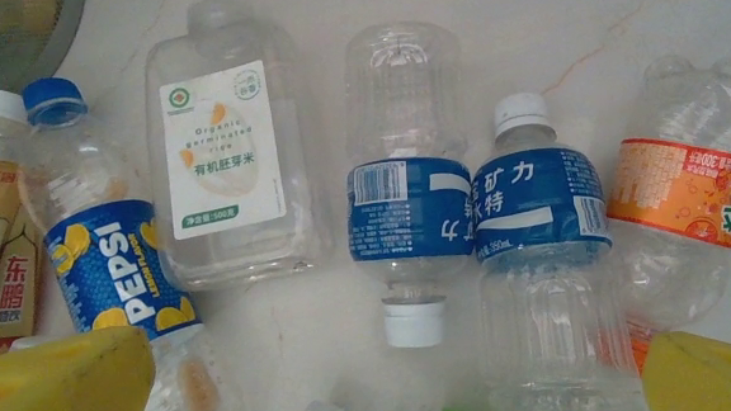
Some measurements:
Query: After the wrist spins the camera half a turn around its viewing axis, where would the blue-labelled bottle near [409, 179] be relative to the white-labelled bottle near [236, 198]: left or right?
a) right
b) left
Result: b
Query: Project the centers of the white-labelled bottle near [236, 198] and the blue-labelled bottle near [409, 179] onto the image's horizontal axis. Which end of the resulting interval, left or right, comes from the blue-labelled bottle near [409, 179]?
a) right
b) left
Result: a
